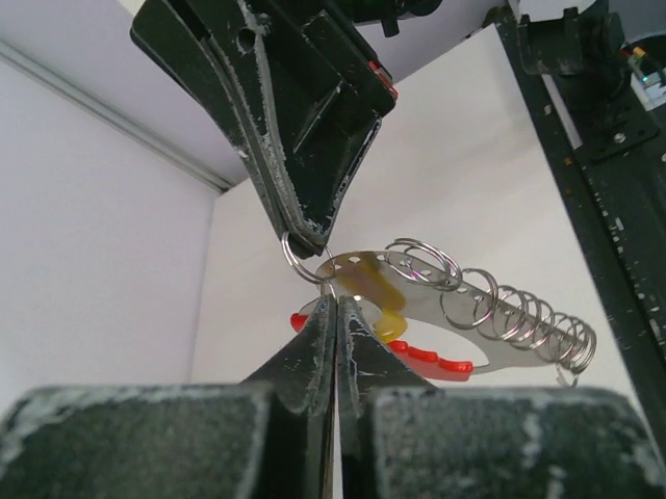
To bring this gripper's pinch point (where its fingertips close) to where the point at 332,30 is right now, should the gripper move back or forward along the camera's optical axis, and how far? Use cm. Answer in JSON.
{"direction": "forward", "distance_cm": 3.5}

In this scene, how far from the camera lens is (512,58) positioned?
26.29 inches

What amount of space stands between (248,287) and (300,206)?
0.731 metres

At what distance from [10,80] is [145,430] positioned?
994 millimetres

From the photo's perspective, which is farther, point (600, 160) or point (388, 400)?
point (600, 160)

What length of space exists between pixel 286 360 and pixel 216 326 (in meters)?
0.820

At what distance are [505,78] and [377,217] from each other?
0.282 metres

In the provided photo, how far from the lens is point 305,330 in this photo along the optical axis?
0.368ft

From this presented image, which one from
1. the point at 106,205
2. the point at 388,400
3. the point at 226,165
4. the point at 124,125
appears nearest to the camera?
the point at 388,400

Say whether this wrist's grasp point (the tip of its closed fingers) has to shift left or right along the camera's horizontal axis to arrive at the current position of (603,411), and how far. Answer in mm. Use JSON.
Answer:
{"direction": "right", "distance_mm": 18}

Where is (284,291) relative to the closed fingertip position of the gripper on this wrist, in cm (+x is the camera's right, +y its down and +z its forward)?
(-8.6, 5.6, 63.6)

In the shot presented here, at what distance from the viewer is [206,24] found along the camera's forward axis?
0.561 feet

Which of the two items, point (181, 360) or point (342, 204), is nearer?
point (342, 204)

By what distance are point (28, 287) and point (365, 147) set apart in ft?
2.356

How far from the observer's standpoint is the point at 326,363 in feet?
0.299

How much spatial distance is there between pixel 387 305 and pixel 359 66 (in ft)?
0.333

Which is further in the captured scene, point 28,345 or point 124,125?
point 124,125

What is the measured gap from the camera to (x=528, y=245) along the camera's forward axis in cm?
53.0

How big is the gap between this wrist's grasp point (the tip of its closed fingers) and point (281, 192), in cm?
4.2

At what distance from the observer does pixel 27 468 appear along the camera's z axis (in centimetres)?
3.1

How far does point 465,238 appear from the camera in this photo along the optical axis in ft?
1.932

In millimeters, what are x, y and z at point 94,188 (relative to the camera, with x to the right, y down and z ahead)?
(-452, -115, 853)

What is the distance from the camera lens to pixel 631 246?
0.450 metres

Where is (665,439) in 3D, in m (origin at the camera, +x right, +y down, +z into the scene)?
(0.289, 0.165, 0.377)

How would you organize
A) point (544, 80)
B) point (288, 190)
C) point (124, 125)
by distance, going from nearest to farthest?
point (288, 190) < point (544, 80) < point (124, 125)

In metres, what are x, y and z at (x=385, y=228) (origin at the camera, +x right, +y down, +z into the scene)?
(0.082, -0.033, 0.691)

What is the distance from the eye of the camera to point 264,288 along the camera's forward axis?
825 mm
